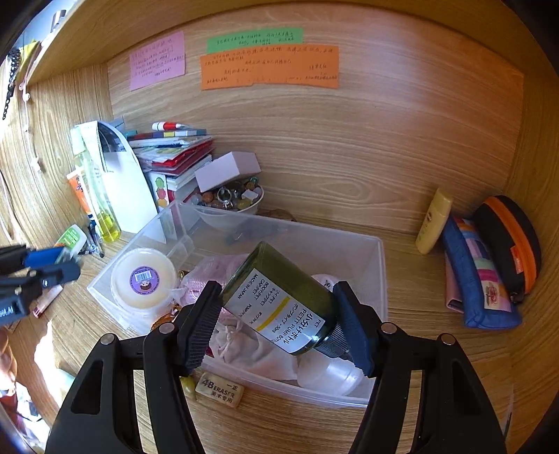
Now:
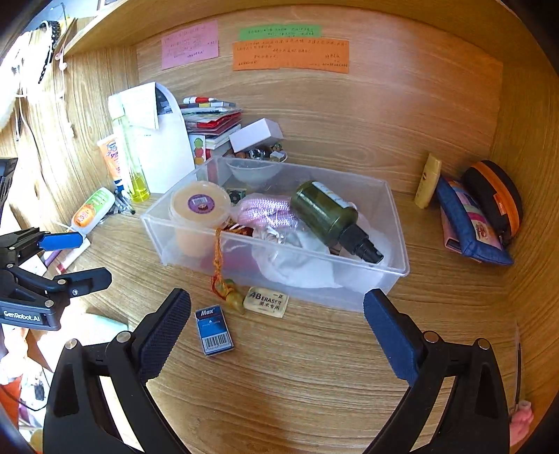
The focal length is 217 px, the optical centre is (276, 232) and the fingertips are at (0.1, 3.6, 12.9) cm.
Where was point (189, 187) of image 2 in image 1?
[133, 256]
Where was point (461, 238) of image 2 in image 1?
[467, 304]
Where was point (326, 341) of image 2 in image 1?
[283, 436]
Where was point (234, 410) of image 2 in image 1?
out of view
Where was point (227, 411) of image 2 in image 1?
out of view
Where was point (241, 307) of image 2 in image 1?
[193, 393]
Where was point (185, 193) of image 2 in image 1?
[128, 265]
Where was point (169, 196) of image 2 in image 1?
[111, 267]
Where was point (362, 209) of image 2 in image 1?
[345, 271]
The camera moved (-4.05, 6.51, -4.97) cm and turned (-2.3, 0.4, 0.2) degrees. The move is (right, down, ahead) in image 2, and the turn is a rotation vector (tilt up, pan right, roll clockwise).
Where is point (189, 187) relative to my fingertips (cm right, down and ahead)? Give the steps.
Match in image 1: (133, 256)
Lens distortion: too large to triangulate
Estimated depth ≈ 21.9 cm
Right of the camera ≈ -9.4 cm
Down from the camera ≈ -4.8 cm
Offset = (right, down, depth) - fingertips = (-9.4, -4.8, 21.9) - (0.1, 3.6, 12.9) = (-9.5, -8.4, 9.0) cm
If I closed now, would that point be between the fingertips? no
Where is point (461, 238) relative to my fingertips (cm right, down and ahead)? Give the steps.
Match in image 1: (467, 304)
Lens distortion: too large to triangulate
Estimated depth ≈ 21.1 cm
Right of the camera ≈ 25.0 cm
Down from the camera ≈ 0.8 cm
Offset = (right, down, depth) - fingertips = (25.0, 0.8, 21.1) - (0.1, 3.6, 12.9) = (24.9, -2.8, 8.2) cm
If I closed now, would that point be between the fingertips? no
